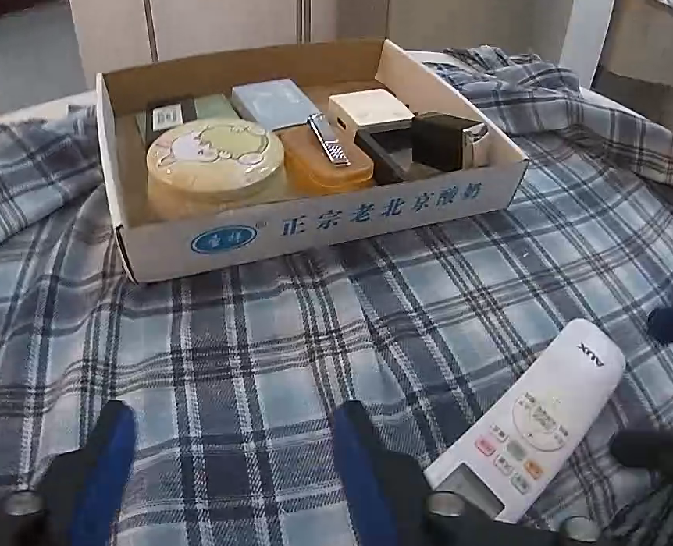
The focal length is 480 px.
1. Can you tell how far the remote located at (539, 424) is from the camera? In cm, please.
17.8 cm
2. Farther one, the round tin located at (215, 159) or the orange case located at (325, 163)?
the orange case
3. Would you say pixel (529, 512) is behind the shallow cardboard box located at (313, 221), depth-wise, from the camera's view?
no
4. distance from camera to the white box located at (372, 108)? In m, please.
0.326 m
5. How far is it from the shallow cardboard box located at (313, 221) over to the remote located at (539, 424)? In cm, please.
14.1 cm
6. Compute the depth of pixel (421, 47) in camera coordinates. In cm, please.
130.8 cm
